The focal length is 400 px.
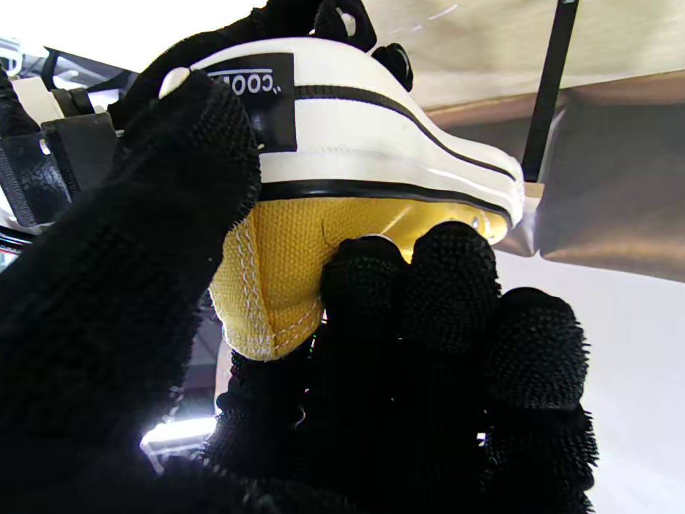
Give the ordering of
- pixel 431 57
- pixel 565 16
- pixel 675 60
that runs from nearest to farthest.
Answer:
pixel 565 16 < pixel 675 60 < pixel 431 57

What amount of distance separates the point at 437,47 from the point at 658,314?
39.2cm

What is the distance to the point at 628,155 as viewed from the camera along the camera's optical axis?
18.91 inches

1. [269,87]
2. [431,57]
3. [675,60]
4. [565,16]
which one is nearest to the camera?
[269,87]

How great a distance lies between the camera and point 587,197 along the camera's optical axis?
510mm

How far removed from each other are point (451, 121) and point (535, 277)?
1.002 ft

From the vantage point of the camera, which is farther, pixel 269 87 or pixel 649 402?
pixel 649 402

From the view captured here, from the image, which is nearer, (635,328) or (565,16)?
(565,16)

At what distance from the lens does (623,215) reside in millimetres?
478

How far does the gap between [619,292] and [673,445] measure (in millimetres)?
164

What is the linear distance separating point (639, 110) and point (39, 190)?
57.5 centimetres

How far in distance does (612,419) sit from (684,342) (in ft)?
0.381

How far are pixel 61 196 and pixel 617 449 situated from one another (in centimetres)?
57.6

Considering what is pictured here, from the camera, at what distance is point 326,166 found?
0.344 ft

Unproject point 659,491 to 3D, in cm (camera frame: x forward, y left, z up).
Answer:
(42.4, -33.3, -24.6)

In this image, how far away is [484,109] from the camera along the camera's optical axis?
64.8 cm

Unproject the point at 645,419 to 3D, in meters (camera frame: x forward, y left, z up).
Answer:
(0.443, -0.329, -0.177)

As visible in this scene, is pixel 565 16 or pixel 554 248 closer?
pixel 565 16

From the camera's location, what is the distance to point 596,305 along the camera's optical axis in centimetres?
49.1

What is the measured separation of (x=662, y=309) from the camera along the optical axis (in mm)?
440

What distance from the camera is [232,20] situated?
18.65 inches

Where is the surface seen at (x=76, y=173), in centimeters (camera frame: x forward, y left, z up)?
(12.4, 8.5, 2.7)

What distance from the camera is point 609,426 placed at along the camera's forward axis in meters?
0.469
